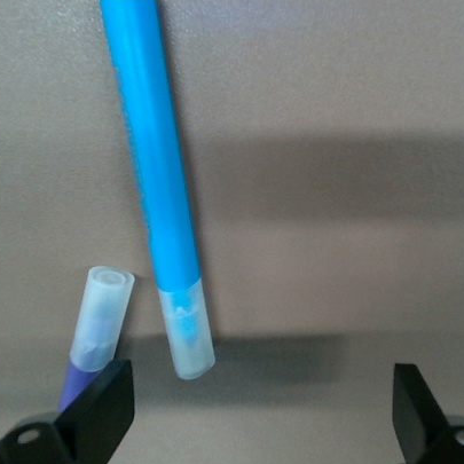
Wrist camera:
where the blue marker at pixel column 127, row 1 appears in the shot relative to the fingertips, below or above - Above
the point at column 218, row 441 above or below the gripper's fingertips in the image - Below
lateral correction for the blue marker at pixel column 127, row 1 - Left
